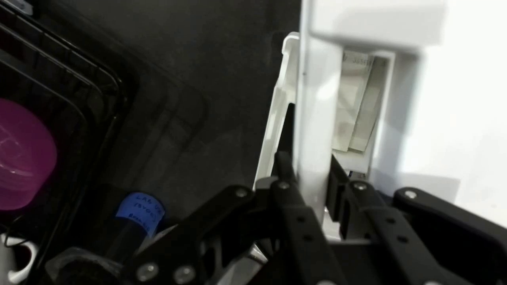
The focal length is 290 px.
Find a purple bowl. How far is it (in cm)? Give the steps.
Pixel: (23, 154)
Opposite edges: (28, 110), (28, 204)
Size in the image = 204 − 110 = 94 px
Physical size ≈ 9.4 cm
Distance from the camera = focal length × physical size / size in the image = 290 × 9.4 / 94 = 29.0 cm
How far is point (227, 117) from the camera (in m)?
0.33
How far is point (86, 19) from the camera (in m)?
0.30
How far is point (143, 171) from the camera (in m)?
0.38
